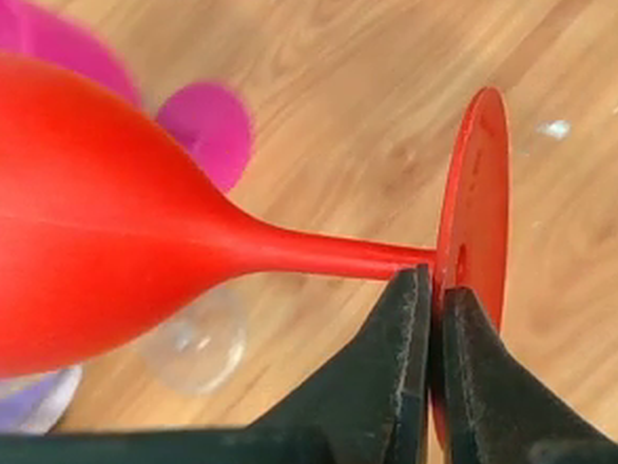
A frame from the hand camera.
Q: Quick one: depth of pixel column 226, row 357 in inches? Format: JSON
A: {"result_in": 18.9}
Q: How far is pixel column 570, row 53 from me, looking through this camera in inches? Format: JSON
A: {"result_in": 15.6}
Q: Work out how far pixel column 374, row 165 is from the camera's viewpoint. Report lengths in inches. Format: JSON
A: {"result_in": 17.6}
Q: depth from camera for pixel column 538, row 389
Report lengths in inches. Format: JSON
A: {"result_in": 3.7}
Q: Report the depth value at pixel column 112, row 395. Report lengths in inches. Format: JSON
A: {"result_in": 20.4}
